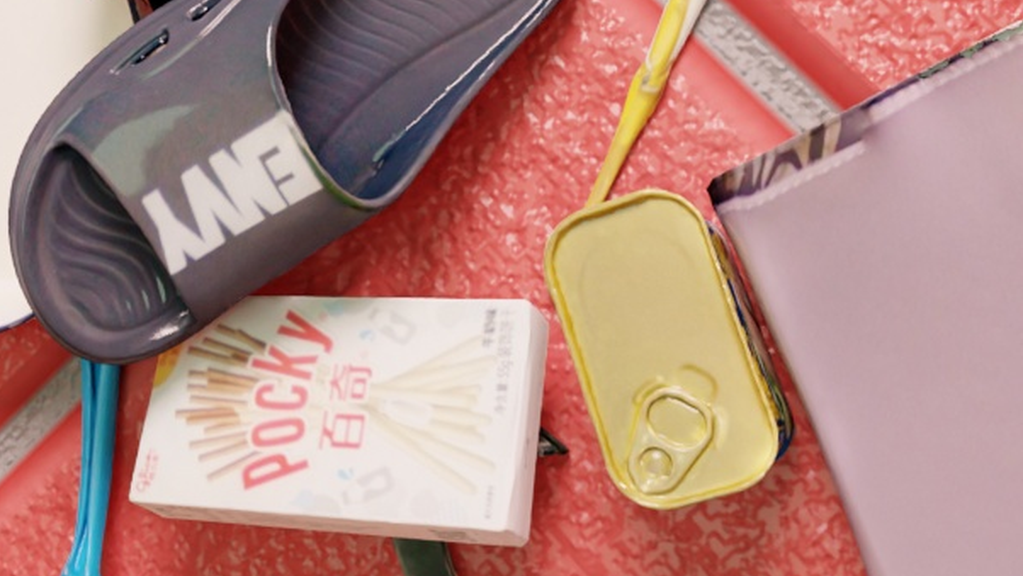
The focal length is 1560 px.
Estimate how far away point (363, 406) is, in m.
0.577
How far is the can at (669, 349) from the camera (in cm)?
54.9
